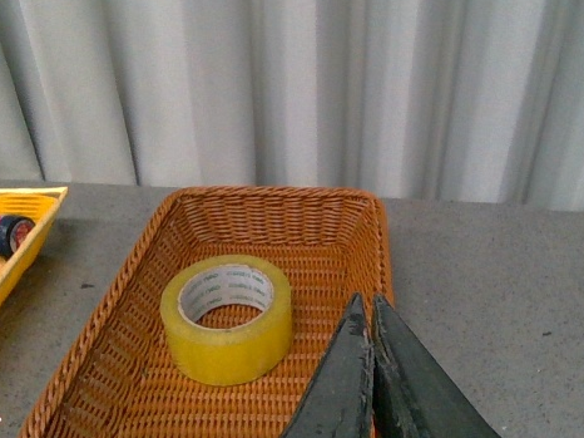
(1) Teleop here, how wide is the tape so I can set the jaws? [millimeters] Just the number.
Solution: 104
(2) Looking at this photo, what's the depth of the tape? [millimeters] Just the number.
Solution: 389
